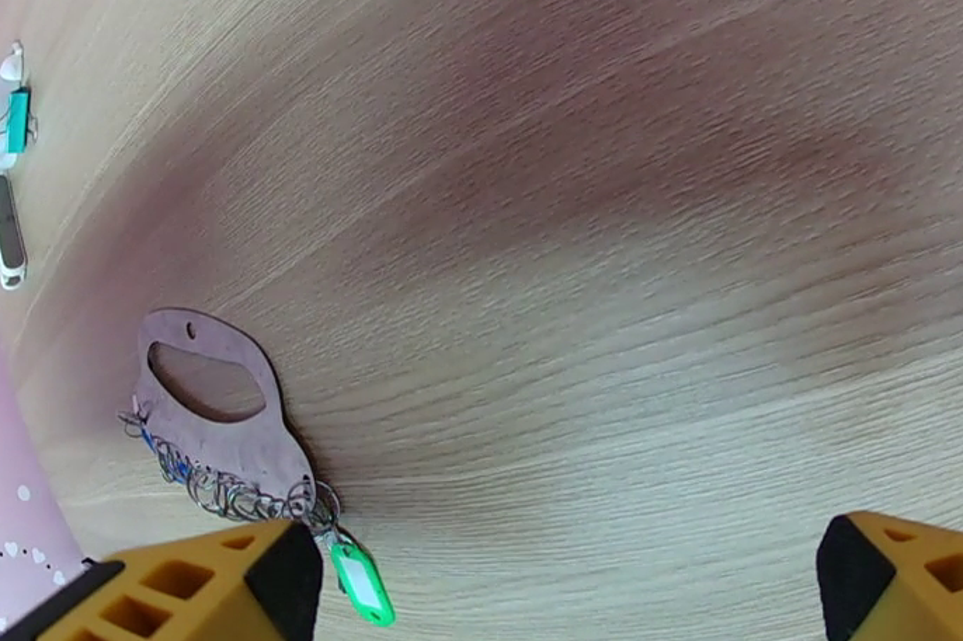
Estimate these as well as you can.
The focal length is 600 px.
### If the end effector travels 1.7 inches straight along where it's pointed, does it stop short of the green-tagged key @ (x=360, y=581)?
Yes.

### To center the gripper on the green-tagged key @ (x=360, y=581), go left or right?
Left.

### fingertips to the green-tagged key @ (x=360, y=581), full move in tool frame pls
Left 3.5 inches / down 5.3 inches / forward 2.9 inches.

